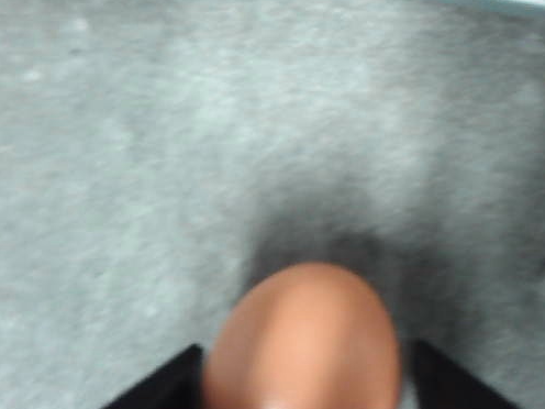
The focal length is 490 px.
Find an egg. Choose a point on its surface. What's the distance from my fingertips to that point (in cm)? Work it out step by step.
Where the fingertips would meet: at (309, 358), depth ~ 12.3 cm
Egg: at (302, 372), depth ~ 9.6 cm
Ahead = object depth - fingertip depth = 9.6 - 12.3 = -2.7 cm
Right of the fingertips ~ -0.2 cm
Down from the fingertips ~ -0.4 cm
Total distance = sqrt(ahead**2 + right**2 + down**2) = sqrt((-2.7)**2 + (-0.2)**2 + (-0.4)**2) = 2.7 cm
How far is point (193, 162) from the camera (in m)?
0.140
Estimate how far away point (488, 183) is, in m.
0.125
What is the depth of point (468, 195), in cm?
12.6
